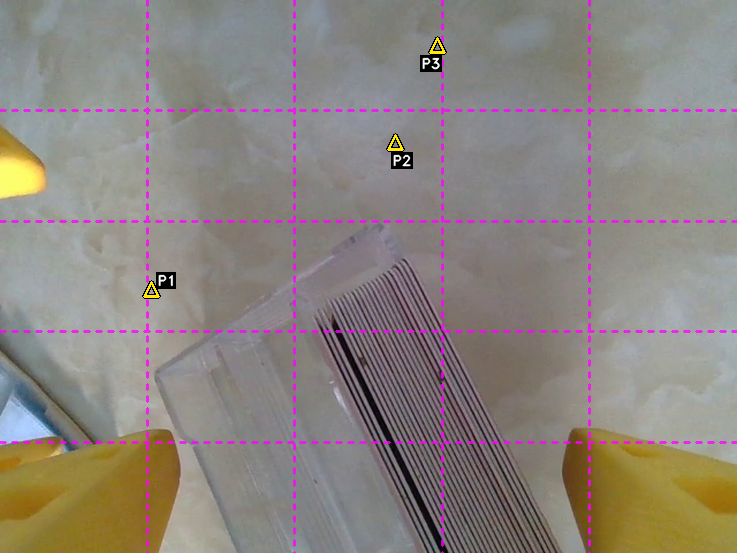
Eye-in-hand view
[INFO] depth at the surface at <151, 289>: 21 centimetres
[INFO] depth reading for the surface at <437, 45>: 16 centimetres
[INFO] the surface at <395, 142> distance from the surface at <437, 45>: 4 centimetres
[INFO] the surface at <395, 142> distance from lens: 17 centimetres
